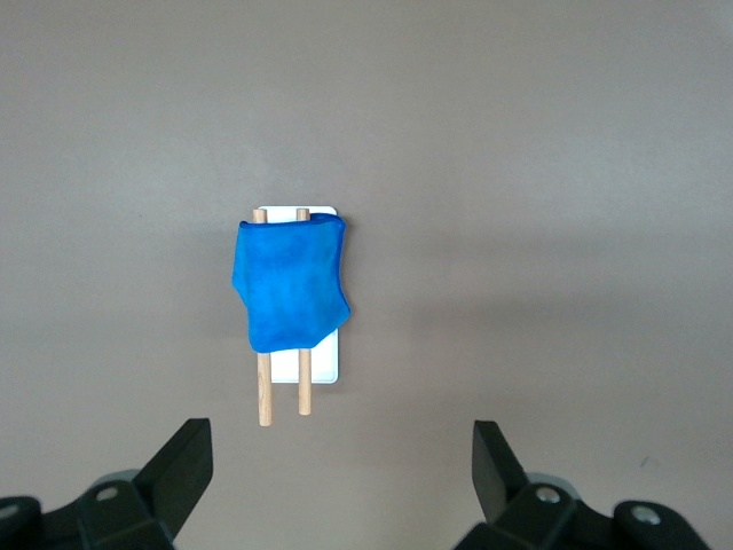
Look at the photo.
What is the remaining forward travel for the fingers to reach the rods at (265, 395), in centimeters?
32.3 cm

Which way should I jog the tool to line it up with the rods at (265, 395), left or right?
left

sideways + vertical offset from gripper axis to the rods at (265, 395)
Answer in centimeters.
10.7 cm to the left and 9.6 cm down

